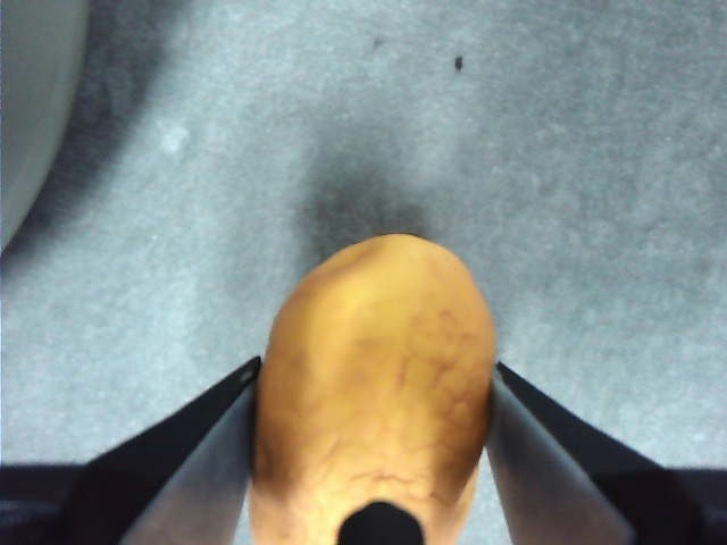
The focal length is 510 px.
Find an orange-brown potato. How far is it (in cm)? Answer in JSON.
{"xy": [377, 369], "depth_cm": 9.4}
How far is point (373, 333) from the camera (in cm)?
9.6
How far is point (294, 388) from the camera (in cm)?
9.6
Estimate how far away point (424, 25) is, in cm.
14.9
